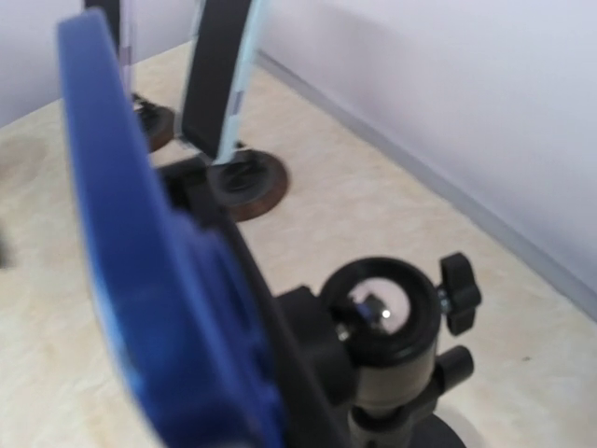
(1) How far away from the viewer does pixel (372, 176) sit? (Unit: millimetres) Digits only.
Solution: 434
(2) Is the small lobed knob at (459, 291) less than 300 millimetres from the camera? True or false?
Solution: true
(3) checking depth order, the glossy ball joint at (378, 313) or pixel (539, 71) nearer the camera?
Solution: glossy ball joint at (378, 313)
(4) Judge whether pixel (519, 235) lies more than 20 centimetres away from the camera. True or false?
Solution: true
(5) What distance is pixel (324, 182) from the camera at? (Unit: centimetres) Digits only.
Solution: 43.6
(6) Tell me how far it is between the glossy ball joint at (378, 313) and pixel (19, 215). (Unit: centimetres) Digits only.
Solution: 46.9
